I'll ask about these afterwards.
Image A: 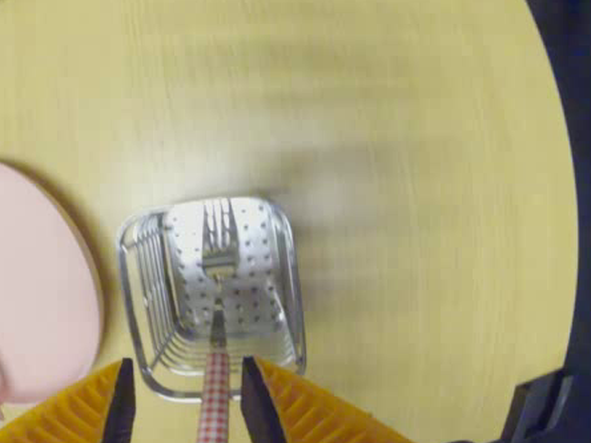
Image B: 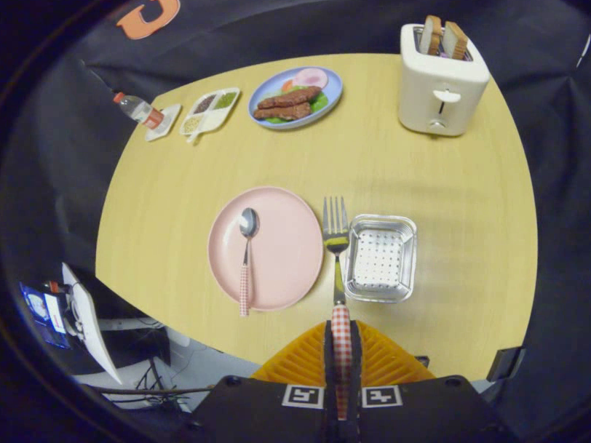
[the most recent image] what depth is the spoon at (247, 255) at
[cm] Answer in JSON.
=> {"answer_cm": 37.4}
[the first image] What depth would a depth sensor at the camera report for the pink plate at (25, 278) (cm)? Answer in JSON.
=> {"answer_cm": 25.5}
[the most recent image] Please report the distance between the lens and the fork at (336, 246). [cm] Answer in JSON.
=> {"answer_cm": 18.7}
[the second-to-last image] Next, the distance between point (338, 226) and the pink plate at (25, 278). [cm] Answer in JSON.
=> {"answer_cm": 21.9}
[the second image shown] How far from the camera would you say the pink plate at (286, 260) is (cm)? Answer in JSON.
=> {"answer_cm": 36.0}
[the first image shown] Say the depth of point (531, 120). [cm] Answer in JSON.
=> {"answer_cm": 28.7}
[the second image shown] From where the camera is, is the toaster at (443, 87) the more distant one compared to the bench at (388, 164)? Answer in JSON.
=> {"answer": false}
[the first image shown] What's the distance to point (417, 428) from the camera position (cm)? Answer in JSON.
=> {"answer_cm": 30.3}
